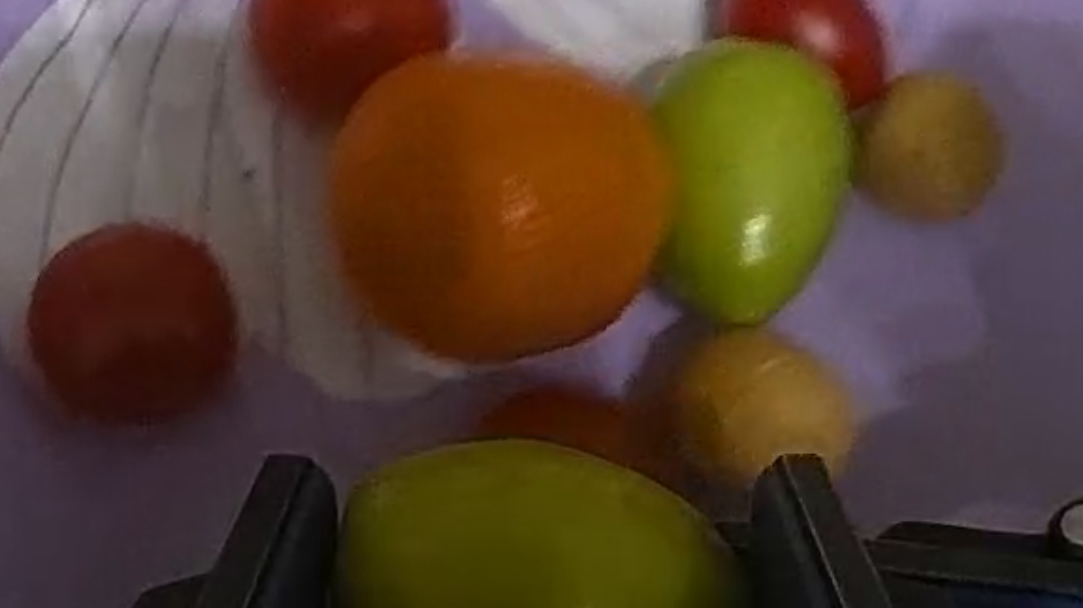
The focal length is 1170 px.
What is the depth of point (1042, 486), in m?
0.17
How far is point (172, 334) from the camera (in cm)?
13.9
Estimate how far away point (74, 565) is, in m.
0.13
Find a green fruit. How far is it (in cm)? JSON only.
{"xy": [524, 599], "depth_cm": 10.3}
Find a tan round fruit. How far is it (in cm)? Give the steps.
Position in the image: (933, 130)
Edge pixels: (931, 72), (931, 221)
Span in pixels = 221 - 72 = 149 px
True span ≈ 2.5 cm
Depth = focal length × true span / span in pixels = 1170 × 2.5 / 149 = 19.6 cm
